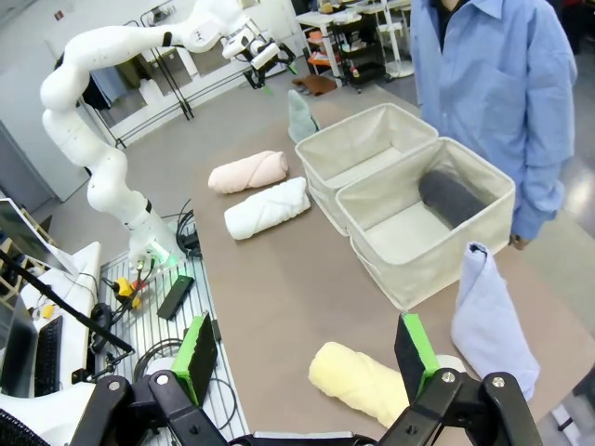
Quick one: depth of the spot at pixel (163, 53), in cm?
I'd say 357.2 centimetres.
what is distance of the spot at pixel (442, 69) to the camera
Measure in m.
I'd estimate 0.600 metres.
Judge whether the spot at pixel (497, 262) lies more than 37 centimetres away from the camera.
yep
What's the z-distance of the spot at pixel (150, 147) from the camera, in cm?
Depth: 378.2 centimetres.
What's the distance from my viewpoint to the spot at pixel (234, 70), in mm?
4071 millimetres or so.
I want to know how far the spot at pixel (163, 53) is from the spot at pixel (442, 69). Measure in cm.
Roughly 402.6 centimetres in a straight line.
